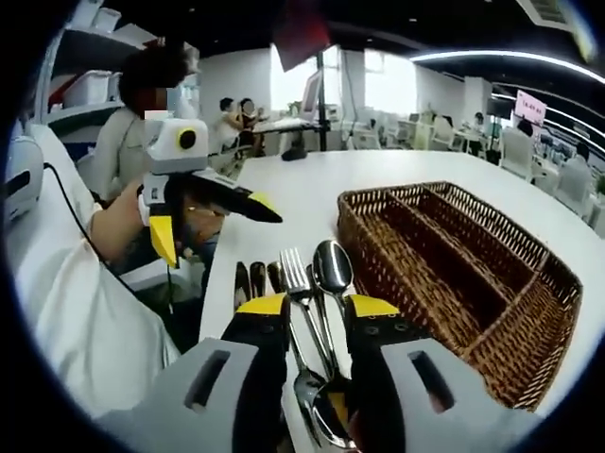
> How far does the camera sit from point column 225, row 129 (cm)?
around 305.1 centimetres
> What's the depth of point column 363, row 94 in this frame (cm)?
around 352.9 centimetres
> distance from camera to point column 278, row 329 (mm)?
around 77 millimetres
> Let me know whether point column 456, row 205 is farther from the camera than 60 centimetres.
no
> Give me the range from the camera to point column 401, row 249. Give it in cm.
around 24.0 centimetres
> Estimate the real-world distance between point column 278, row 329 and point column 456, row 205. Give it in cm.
around 38.1 centimetres
